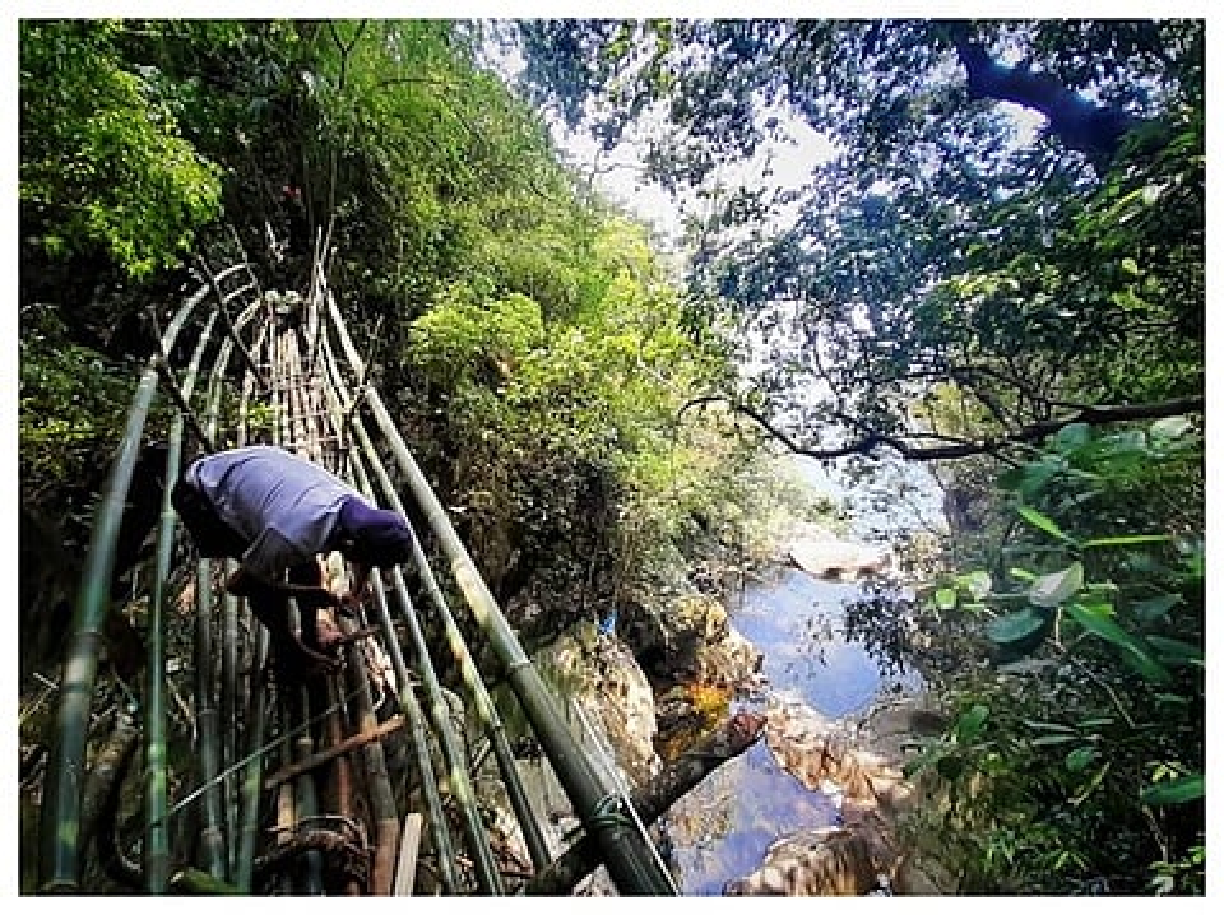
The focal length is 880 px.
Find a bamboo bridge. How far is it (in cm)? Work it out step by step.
Position in the image: (335, 732)
Edges: (161, 335), (432, 890)
Size in the image = √((432 − 161)² + (890 − 335)²) = 618 px
Physical size ≈ 215.7 cm
Distance from the camera = focal length × physical size ÷ size in the image = 880 × 215.7 ÷ 618 = 307.1 cm
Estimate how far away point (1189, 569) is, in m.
3.22
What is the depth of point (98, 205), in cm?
356.2
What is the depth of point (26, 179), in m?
3.37
